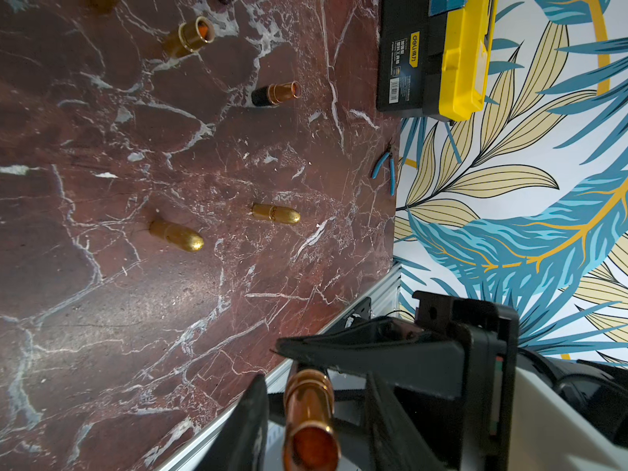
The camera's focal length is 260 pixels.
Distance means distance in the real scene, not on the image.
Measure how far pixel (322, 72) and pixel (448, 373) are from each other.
16.6 inches
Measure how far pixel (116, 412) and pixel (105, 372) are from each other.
1.7 inches
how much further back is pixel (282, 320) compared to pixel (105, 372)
7.2 inches
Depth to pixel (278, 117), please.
14.0 inches
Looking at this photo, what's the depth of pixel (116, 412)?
10.0 inches
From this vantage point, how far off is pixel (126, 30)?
8.5 inches
